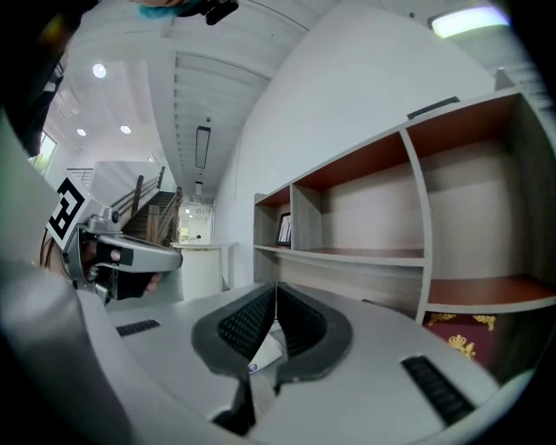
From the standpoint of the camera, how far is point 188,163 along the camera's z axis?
2787 mm

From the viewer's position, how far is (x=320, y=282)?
425 millimetres

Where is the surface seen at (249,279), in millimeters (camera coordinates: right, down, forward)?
(-239, 498, 1034)

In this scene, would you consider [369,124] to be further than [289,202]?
No

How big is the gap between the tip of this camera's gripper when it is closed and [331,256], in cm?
19.2

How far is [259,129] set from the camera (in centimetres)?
111.2

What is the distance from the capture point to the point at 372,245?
0.963 feet

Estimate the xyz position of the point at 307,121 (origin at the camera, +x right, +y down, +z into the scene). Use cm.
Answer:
(14.2, -47.2, 53.0)

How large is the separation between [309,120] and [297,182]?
0.391 meters

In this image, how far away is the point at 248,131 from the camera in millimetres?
1440

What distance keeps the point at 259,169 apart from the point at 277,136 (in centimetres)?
30.3

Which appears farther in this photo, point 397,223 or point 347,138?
point 347,138

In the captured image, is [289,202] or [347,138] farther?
[289,202]

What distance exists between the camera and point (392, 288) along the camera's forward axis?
0.766ft

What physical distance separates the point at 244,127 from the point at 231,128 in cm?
38.9

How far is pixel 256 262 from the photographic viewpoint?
61.9cm

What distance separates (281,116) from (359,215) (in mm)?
830

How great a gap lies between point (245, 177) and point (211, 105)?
136.0cm

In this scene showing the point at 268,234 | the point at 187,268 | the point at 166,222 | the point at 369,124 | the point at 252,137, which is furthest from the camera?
the point at 166,222

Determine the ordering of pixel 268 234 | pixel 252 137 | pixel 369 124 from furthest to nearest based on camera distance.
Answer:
1. pixel 252 137
2. pixel 268 234
3. pixel 369 124

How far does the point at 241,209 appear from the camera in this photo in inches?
51.68

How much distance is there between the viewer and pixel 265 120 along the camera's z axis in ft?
3.289

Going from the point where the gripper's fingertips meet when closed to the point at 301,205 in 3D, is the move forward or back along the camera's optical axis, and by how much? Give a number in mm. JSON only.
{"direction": "forward", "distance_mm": 293}

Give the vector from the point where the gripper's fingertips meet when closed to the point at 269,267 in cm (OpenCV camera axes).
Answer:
(-3.6, 18.9, 54.4)

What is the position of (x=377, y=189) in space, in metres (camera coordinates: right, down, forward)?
(0.258, -0.081, 0.289)

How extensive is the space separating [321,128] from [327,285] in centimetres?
59.7

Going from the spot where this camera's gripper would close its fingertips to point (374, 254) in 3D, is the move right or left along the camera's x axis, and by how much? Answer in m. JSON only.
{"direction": "right", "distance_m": 0.194}
